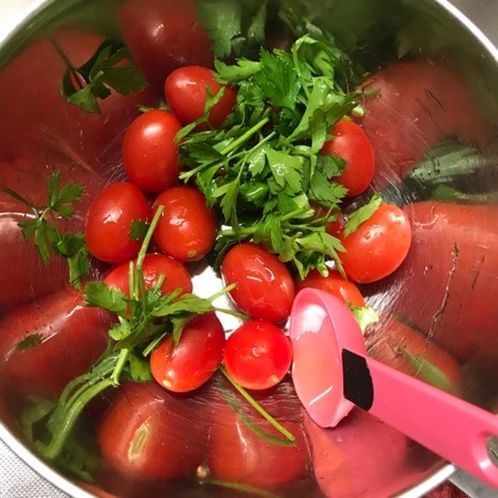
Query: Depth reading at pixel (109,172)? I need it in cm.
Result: 36.2 cm.
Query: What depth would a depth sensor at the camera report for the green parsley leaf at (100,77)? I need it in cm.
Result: 33.3 cm.
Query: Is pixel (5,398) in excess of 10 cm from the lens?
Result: Yes.
